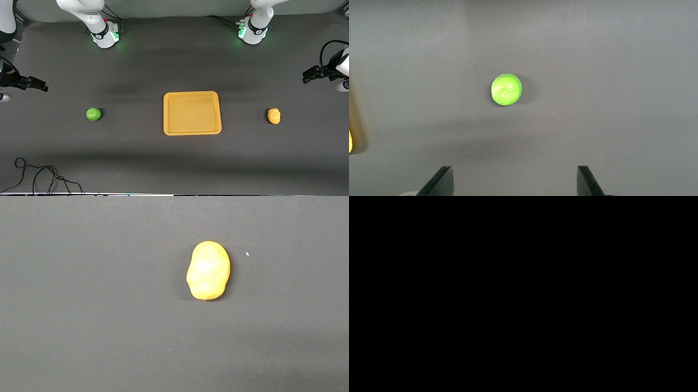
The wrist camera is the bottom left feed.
Give me the width of the potato at (x=207, y=271), please. 6.5 cm
How long is it, the potato at (x=207, y=271)? 9.5 cm
